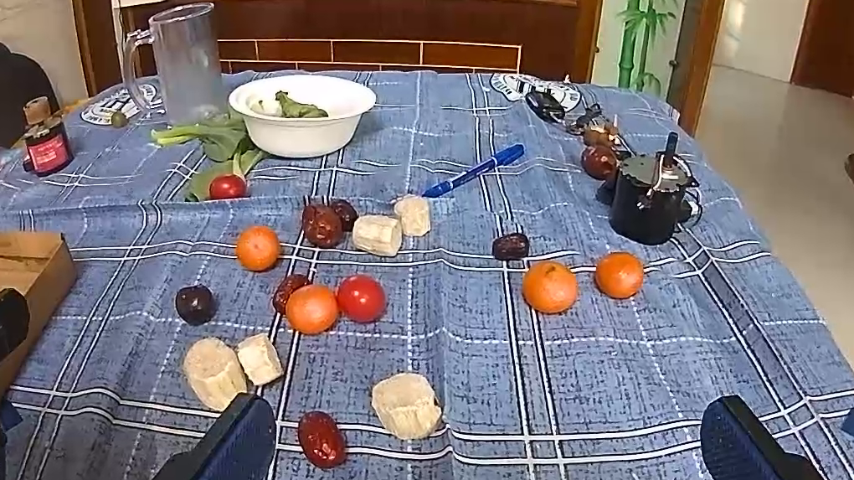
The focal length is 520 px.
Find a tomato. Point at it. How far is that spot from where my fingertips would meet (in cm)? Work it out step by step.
Where the fingertips would meet: pixel (492, 389), depth ~ 12.9 cm
Tomato: pixel (362, 299), depth ~ 30.4 cm
Ahead = object depth - fingertip depth = 30.4 - 12.9 = 17.5 cm
Right of the fingertips ~ -7.7 cm
Down from the fingertips ~ -0.5 cm
Distance = sqrt(ahead**2 + right**2 + down**2) = sqrt(17.5**2 + (-7.7)**2 + (-0.5)**2) = 19.1 cm
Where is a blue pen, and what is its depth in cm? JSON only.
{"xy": [506, 156], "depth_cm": 50.7}
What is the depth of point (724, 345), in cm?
31.7
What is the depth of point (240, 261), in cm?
33.8
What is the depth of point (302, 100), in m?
0.531
